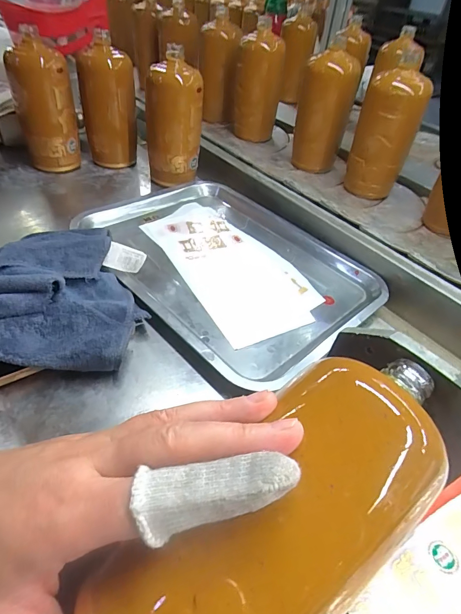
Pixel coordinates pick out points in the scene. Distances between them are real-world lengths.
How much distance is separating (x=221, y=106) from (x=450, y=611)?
86.7cm

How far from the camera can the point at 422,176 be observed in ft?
2.189

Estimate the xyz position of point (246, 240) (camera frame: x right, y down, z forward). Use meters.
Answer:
(0.023, -0.095, 0.523)

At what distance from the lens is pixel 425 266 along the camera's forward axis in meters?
0.464

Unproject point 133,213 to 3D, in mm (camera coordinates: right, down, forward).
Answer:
(-137, -133, 518)

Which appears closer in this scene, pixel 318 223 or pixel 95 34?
pixel 318 223

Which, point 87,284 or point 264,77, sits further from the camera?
point 264,77

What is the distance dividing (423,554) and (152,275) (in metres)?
0.362

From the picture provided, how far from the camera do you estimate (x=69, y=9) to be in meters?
0.604

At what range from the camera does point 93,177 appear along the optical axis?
616mm

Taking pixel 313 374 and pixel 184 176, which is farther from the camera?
pixel 184 176

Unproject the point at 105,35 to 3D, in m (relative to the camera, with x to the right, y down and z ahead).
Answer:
(-0.192, -0.417, 0.562)

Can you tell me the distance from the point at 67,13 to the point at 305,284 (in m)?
0.602

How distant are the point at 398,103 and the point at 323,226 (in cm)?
19.9

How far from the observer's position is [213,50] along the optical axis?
761 mm

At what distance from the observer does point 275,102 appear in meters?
0.733

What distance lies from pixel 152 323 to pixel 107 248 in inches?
3.74

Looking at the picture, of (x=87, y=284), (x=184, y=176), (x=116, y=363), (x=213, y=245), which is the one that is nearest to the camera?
(x=116, y=363)

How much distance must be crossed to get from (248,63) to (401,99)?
0.305 metres

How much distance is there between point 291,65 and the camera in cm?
93.7

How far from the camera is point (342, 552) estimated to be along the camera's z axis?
0.443 ft

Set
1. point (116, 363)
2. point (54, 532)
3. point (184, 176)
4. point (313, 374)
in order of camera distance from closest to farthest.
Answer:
point (54, 532) → point (313, 374) → point (116, 363) → point (184, 176)

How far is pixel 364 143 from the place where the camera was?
22.05 inches
